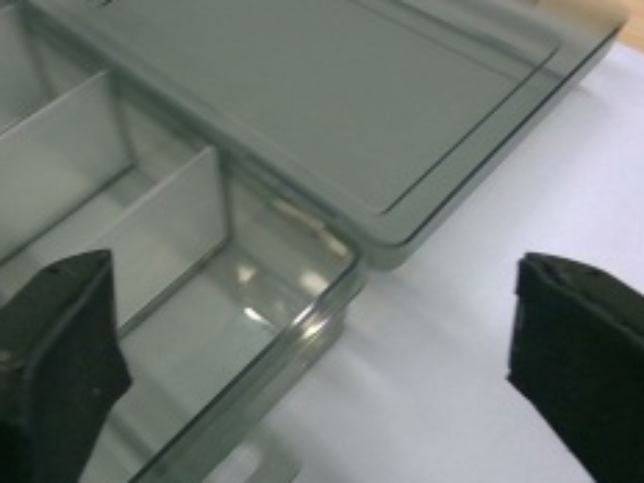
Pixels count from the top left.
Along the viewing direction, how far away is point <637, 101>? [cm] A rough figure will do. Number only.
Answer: 23
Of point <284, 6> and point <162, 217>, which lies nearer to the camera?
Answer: point <162, 217>
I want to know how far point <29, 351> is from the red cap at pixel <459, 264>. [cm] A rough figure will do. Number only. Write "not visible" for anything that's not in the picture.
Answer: not visible
